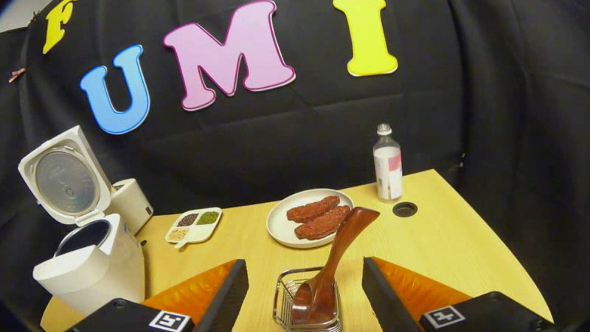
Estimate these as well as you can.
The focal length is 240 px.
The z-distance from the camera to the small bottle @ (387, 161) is 44.5 centimetres.
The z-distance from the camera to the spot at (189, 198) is 77.3 centimetres.
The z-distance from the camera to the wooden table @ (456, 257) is 29.6 centimetres.
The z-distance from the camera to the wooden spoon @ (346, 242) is 24.3 centimetres.
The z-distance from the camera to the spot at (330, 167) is 72.6 centimetres.
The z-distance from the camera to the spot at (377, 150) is 45.6 centimetres.
